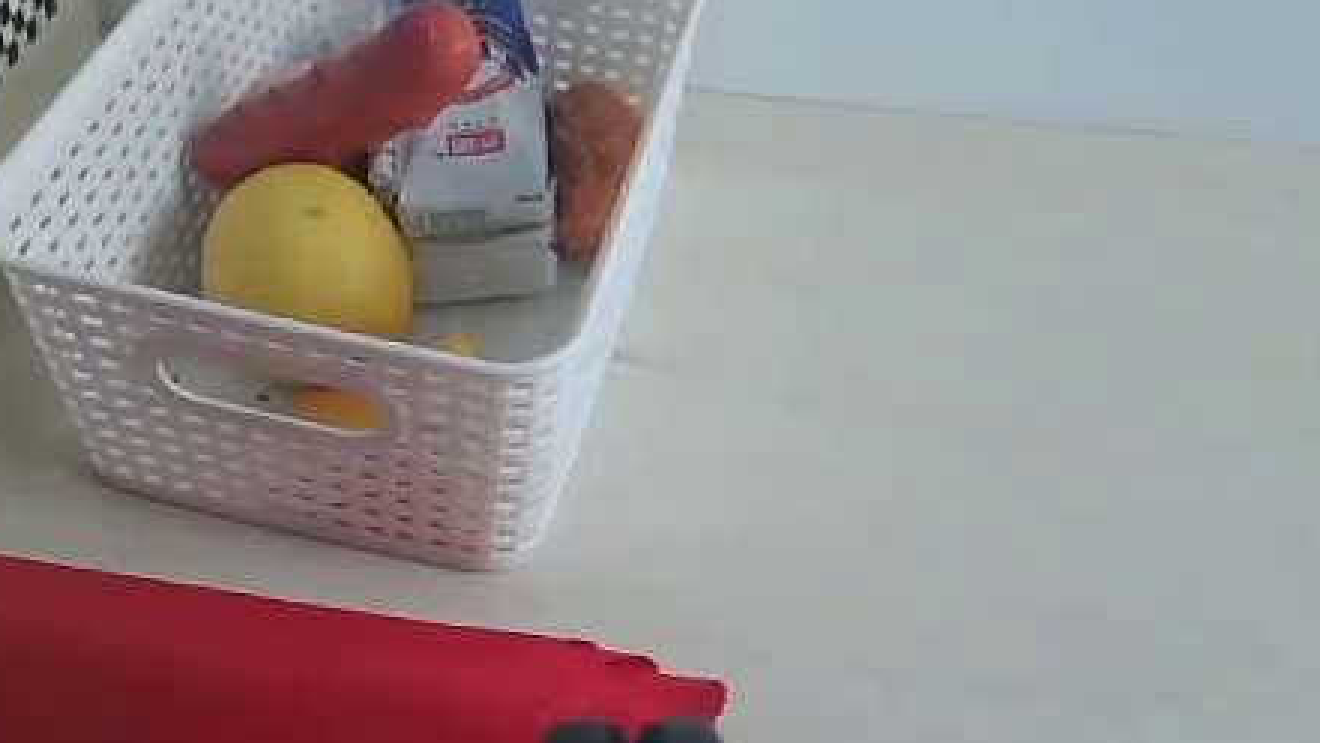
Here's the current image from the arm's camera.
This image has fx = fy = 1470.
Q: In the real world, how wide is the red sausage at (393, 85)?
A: It measures about 2.6 centimetres.
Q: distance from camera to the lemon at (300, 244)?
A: Maybe 38.9 centimetres.
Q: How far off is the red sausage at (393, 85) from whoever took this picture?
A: 40.0 centimetres.
